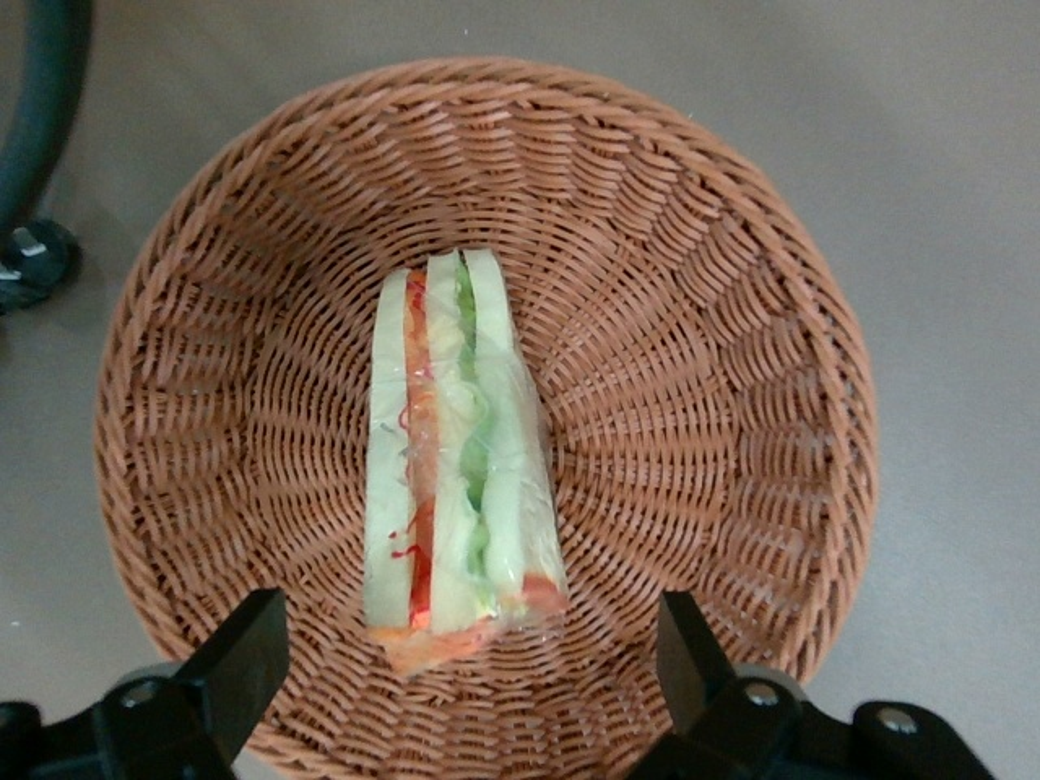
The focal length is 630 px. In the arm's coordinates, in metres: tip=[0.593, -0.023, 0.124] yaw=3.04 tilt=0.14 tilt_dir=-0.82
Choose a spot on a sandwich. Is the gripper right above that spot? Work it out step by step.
Sandwich: at (455, 472)
Spot straight below the gripper: (477, 600)
Error right in the image ≈ -0.009 m
Error up in the image ≈ 0.030 m
Image right, in the arm's axes = (cos(yaw), sin(yaw)) = (cos(3.04), sin(3.04)) = (-0.995, 0.101)
Image up, in the arm's axes = (-sin(yaw), cos(yaw)) = (-0.101, -0.995)
Move = error right × image right + error up × image up = -0.009 × (-0.995, 0.101) + 0.030 × (-0.101, -0.995) = (0.006, -0.031) m
Goal = tip + move = (0.593, -0.023) + (0.006, -0.031) = (0.599, -0.054) m
Distance to move = √(0.006² + (-0.031)²) = 0.032 m
Lined up (within 0.02 m)? 0.032 ≥ 0.02, so no
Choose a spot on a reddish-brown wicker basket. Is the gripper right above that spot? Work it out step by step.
Reddish-brown wicker basket: at (732, 325)
Spot straight below the gripper: (477, 600)
Error right in the image ≈ 0.085 m
Error up in the image ≈ 0.073 m
Image right, in the arm's axes = (cos(yaw), sin(yaw)) = (cos(3.04), sin(3.04)) = (-0.995, 0.101)
Image up, in the arm's axes = (-sin(yaw), cos(yaw)) = (-0.101, -0.995)
Move = error right × image right + error up × image up = 0.085 × (-0.995, 0.101) + 0.073 × (-0.101, -0.995) = (-0.092, -0.064) m
Goal = tip + move = (0.593, -0.023) + (-0.092, -0.064) = (0.501, -0.087) m
Distance to move = √((-0.092)² + (-0.064)²) = 0.112 m
Lined up (within 0.02 m)? 0.112 ≥ 0.02, so no
